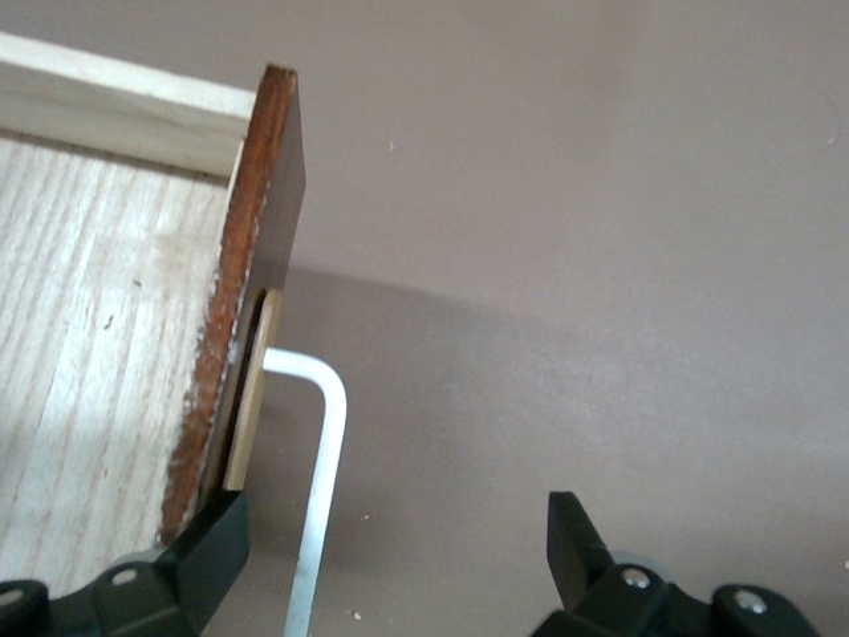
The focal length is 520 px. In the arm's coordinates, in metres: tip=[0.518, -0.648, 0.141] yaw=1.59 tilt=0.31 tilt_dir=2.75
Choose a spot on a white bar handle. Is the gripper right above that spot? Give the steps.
White bar handle: at (319, 503)
Spot straight below the gripper: (382, 475)
Offset right in the image ≈ -0.025 m
Offset up in the image ≈ 0.004 m
Image right, in the arm's axes = (cos(yaw), sin(yaw)) = (cos(1.59), sin(1.59)) = (-0.019, 1.000)
Image up, in the arm's axes = (-sin(yaw), cos(yaw)) = (-1.000, -0.019)
Move = offset right · image right + offset up · image up = -0.025 · (-0.019, 1.000) + 0.004 · (-1.000, -0.019) = (-0.004, -0.025) m
New position = tip + move = (0.518, -0.648) + (-0.004, -0.025) = (0.514, -0.673) m
Length of the move = √((-0.004)² + (-0.025)²) = 0.025 m
Lined up (within 0.02 m)? 0.025 ≥ 0.02, so no
